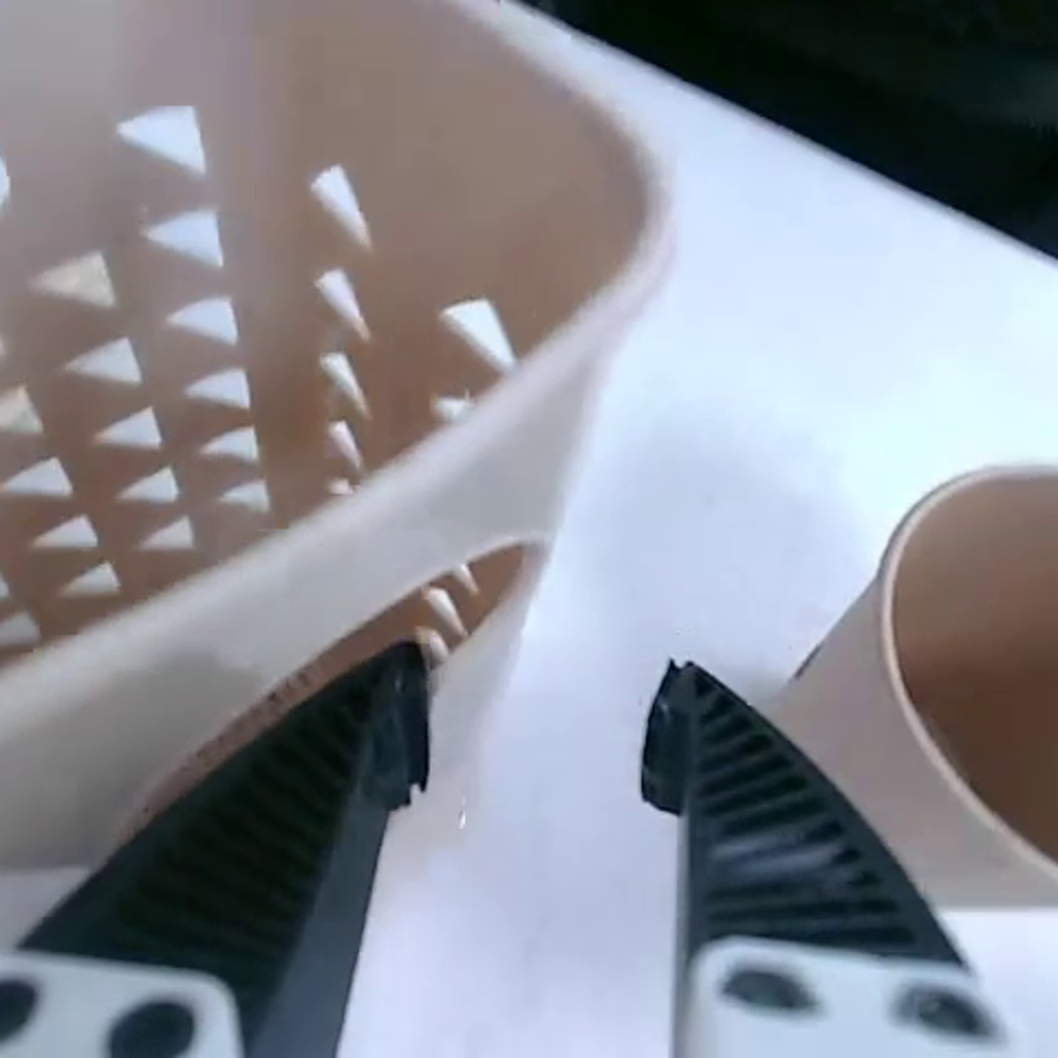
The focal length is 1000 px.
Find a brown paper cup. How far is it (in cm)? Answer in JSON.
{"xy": [981, 704], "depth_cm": 21.7}
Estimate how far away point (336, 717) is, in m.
0.117
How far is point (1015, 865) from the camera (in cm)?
13.9
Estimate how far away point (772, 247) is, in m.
0.288
